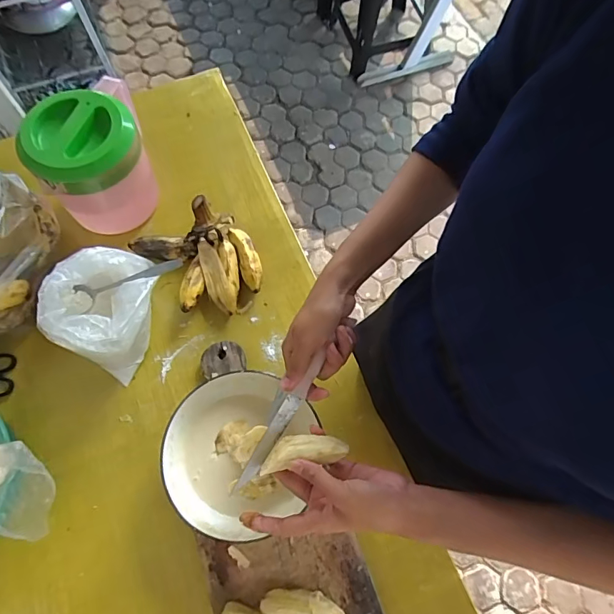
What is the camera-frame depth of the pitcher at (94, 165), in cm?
59.9
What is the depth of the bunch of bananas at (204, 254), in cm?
60.4
